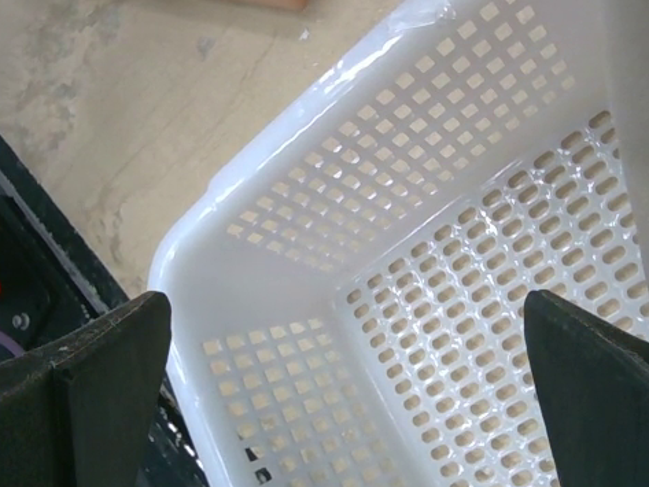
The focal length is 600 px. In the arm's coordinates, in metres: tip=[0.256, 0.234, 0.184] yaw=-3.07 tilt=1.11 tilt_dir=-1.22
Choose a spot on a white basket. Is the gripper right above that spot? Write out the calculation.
White basket: pixel (420, 199)
Spot straight below the gripper: (515, 314)
Offset right in the image ≈ -0.040 m
Offset up in the image ≈ 0.057 m
Image right, in the arm's axes = (cos(yaw), sin(yaw)) = (cos(-3.07), sin(-3.07)) = (-0.997, -0.072)
Image up, in the arm's axes = (-sin(yaw), cos(yaw)) = (0.072, -0.997)
Move = offset right × image right + offset up × image up = -0.040 × (-0.997, -0.072) + 0.057 × (0.072, -0.997) = (0.044, -0.054) m
New position = tip + move = (0.256, 0.234) + (0.044, -0.054) = (0.300, 0.180) m
Length of the move = √(0.044² + (-0.054)²) = 0.070 m
Lined up (within 0.02 m)? 0.070 ≥ 0.02, so no
